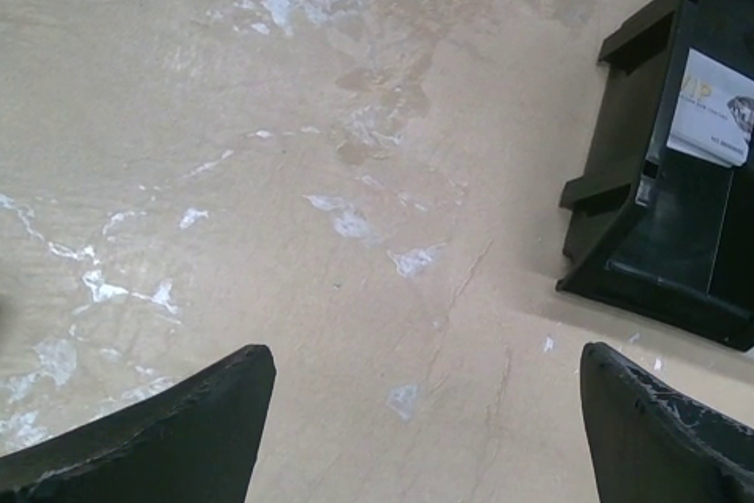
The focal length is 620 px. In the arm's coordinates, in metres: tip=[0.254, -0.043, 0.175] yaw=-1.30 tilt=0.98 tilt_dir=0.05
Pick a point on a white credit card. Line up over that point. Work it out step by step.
White credit card: at (720, 98)
Where the gripper would land: (337, 341)
Gap right in the image ≈ 0.224 m
Gap up in the image ≈ 0.143 m
Image right, in the arm's axes = (cos(yaw), sin(yaw)) = (cos(-1.30), sin(-1.30)) = (0.267, -0.964)
Image up, in the arm's axes = (-sin(yaw), cos(yaw)) = (0.964, 0.267)
Move = gap right × image right + gap up × image up = 0.224 × (0.267, -0.964) + 0.143 × (0.964, 0.267) = (0.198, -0.178) m
Target = tip + move = (0.254, -0.043) + (0.198, -0.178) = (0.452, -0.221) m
Distance to move = √(0.198² + (-0.178)²) = 0.266 m
Lined up before the move (within 0.02 m)? 0.266 ≥ 0.02, so no
